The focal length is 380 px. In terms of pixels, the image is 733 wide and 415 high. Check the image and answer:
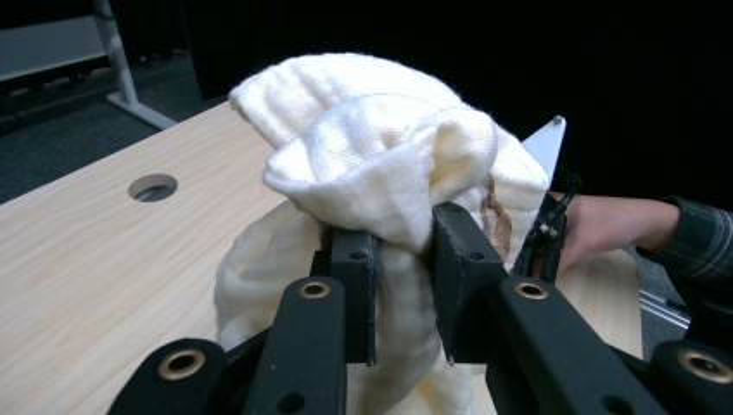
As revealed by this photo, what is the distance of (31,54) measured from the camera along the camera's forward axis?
1380 millimetres

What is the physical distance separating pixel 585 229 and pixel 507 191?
27.8 cm

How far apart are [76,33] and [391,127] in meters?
1.88

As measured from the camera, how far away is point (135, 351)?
283mm

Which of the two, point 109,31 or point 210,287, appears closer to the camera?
point 210,287

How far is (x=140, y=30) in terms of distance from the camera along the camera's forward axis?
1.82 m

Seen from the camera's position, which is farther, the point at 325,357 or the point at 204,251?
the point at 204,251

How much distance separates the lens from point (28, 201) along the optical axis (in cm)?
37.2

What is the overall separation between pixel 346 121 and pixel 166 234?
341 millimetres

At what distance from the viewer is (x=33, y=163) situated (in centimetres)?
135.3

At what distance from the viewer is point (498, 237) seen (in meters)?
0.12

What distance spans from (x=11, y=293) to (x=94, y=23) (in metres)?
1.62

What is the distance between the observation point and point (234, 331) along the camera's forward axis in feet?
0.34

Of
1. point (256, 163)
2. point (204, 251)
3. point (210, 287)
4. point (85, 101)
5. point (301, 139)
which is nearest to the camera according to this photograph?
point (301, 139)

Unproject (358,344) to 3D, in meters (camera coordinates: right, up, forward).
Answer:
(-0.002, -0.029, 0.080)

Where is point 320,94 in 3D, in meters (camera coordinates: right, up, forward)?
(-0.013, 0.032, 0.106)

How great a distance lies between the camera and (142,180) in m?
0.42

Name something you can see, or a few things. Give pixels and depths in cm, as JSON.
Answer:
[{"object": "cloth", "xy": [381, 163], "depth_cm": 8.5}]
